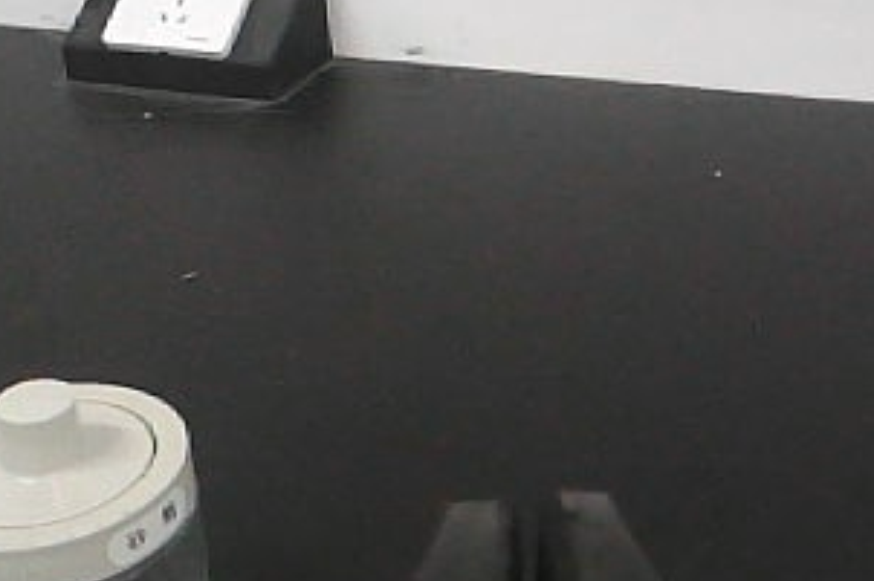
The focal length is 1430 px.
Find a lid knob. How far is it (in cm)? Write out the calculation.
Position in the image: (36, 414)
Edges: (39, 380), (39, 475)
Apparent size = 475 − 380 = 95 px
True size ≈ 2.7 cm
Depth = focal length × true size / apparent size = 1430 × 2.7 / 95 = 40.6 cm
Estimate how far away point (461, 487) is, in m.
0.533
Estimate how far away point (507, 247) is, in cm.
70.6
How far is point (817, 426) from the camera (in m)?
0.566
